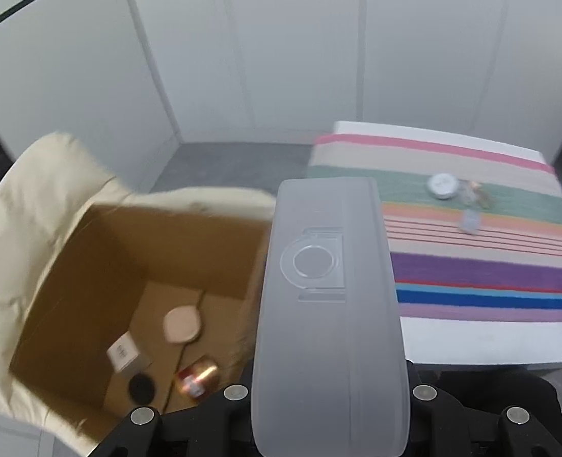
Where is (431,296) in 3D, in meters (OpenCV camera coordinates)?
(0.229, 0.103, 0.431)

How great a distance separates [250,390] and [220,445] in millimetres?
24

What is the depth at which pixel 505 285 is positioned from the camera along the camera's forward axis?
1.360 feet

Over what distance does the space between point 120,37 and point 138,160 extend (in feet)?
1.826

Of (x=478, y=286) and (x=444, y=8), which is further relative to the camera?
(x=444, y=8)

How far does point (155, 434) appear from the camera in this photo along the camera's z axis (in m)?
0.063

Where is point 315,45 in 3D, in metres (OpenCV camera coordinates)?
(0.101, -0.668, 0.992)

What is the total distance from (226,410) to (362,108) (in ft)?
4.106

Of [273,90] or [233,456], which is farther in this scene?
[273,90]

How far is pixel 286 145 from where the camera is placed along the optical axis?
1407 mm

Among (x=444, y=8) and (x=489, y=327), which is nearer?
(x=489, y=327)

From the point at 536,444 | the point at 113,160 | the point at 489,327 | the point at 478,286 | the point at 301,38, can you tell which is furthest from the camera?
the point at 113,160

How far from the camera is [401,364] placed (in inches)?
2.88

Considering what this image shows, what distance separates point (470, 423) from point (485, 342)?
1.362 feet

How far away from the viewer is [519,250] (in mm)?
446

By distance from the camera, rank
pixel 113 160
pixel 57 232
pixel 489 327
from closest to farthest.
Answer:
pixel 489 327, pixel 57 232, pixel 113 160

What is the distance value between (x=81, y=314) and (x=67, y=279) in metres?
0.065

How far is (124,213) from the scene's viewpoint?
40.5 cm

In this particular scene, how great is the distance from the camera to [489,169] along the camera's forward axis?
0.572 m

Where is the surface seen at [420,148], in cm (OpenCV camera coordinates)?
(30.3, -18.4, 63.3)

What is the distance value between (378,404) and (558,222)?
0.680m

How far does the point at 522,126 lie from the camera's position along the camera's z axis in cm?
93.6

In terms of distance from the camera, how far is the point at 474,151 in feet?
2.004
